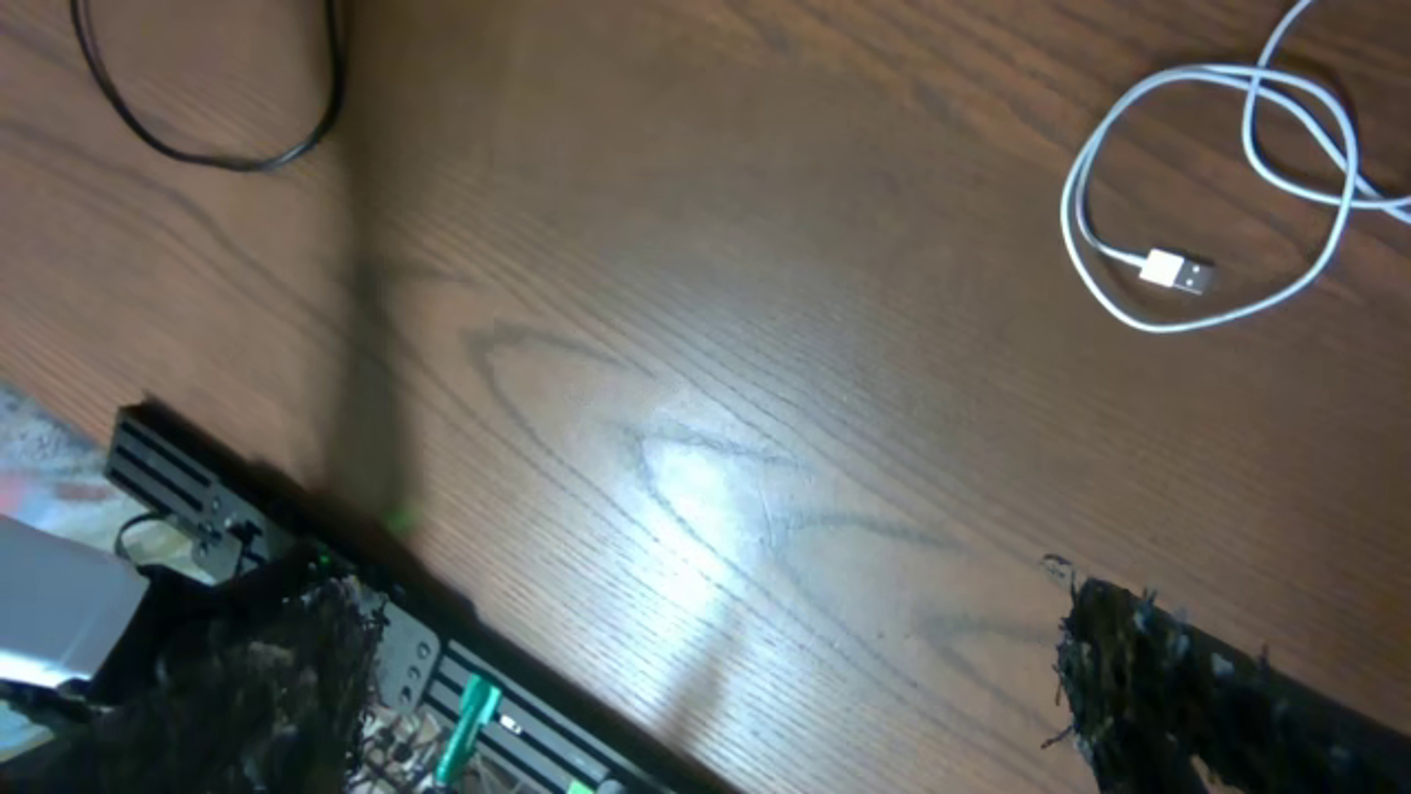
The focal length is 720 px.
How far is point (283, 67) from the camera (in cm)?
44.3
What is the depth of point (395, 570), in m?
0.476
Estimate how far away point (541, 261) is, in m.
0.410
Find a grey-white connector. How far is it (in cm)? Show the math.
Position in the image: (1169, 267)
Edge pixels: (1145, 262), (1210, 283)
Span in pixels = √((1210 − 1145)² + (283 − 262)²) = 68 px
Physical span ≈ 2.9 cm
Depth = focal length × physical span / span in pixels = 720 × 2.9 / 68 = 30.7 cm
